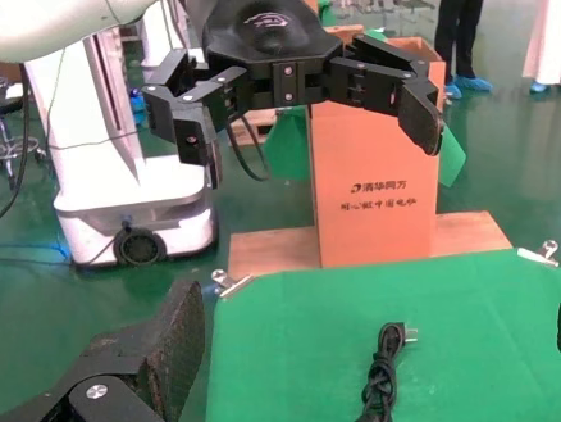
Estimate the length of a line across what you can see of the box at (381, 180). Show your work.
Physical size ≈ 42.5 cm
Endpoints: (312, 186), (437, 176)
Size in the image = √((437 - 312)² + (186 - 176)²) = 125 px
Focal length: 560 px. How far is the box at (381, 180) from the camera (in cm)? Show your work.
Depth = focal length · physical size / size in the image = 560 · 42.5 / 125 = 190.4 cm
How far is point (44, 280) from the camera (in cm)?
227.2
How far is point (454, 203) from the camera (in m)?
2.467
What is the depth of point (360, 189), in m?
1.885
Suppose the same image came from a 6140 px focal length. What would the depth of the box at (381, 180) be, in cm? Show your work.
Depth = focal length · physical size / size in the image = 6140 · 42.5 / 125 = 2087.6 cm
